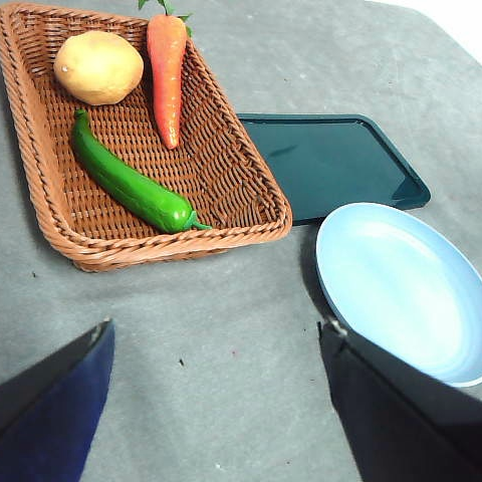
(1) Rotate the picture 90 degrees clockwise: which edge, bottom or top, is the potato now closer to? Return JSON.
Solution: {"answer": "top"}
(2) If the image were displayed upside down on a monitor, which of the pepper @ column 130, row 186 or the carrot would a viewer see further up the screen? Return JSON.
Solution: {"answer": "the pepper"}
